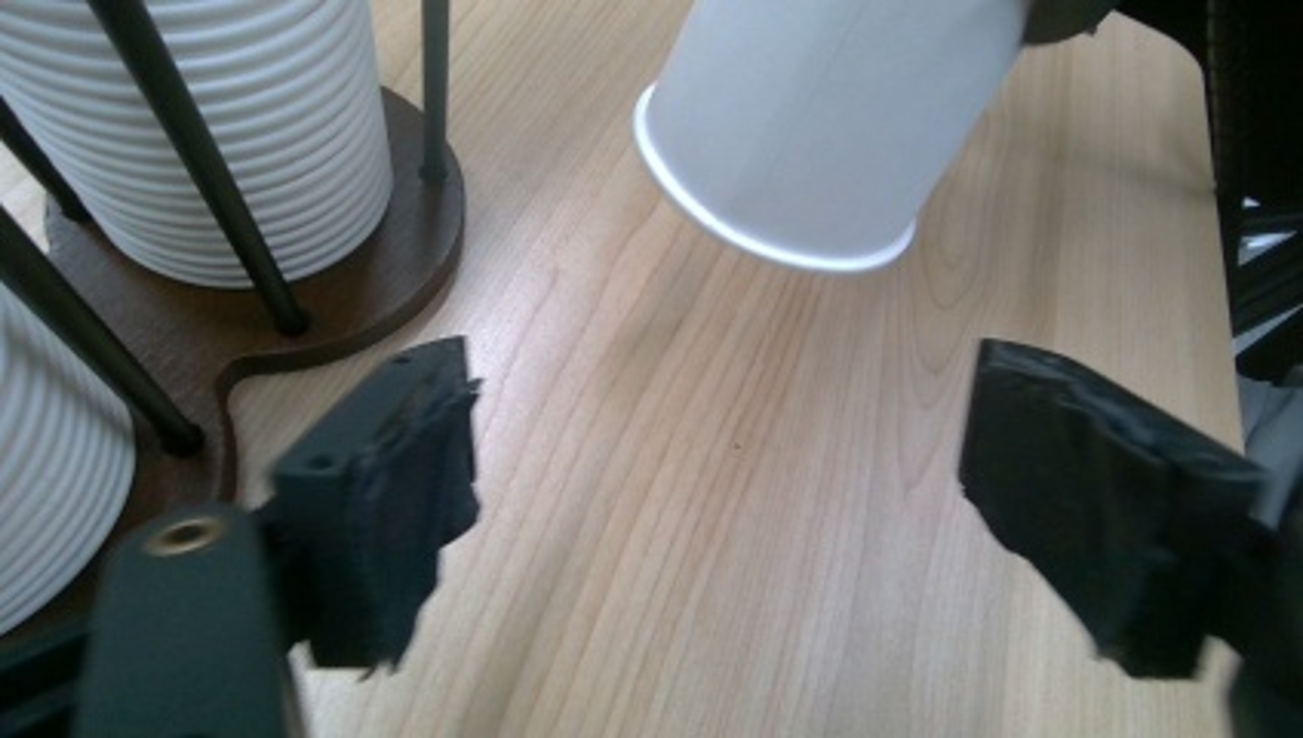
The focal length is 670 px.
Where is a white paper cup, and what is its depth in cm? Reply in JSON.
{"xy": [815, 99], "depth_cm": 12.2}
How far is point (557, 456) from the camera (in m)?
0.185
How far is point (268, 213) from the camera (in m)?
0.155
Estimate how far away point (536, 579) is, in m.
0.169
